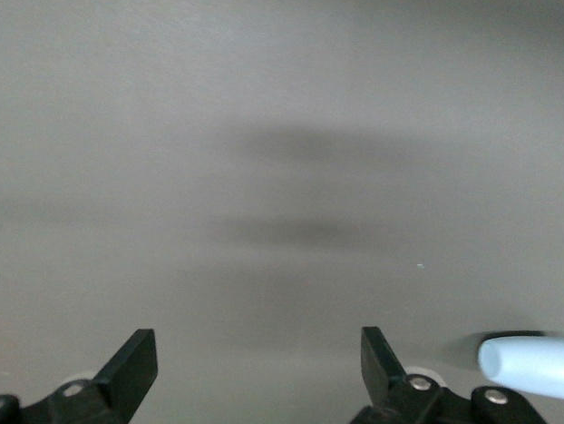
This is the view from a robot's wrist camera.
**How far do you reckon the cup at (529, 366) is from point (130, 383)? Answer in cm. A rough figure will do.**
Looks like 51 cm.

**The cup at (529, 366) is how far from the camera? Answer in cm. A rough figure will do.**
Around 45 cm.

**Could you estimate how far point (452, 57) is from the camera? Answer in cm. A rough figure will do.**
Roughly 35 cm from the viewpoint.

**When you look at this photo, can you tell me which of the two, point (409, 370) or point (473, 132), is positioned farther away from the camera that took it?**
I think point (409, 370).

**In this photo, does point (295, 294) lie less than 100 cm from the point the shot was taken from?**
yes

